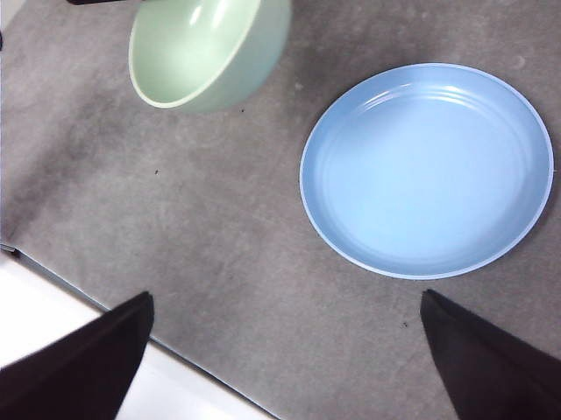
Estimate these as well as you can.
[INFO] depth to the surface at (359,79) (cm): 41.3
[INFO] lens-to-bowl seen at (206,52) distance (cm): 33.0
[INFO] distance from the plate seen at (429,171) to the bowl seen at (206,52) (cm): 21.6
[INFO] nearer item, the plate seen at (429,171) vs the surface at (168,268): plate seen at (429,171)
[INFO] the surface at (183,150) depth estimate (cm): 45.5
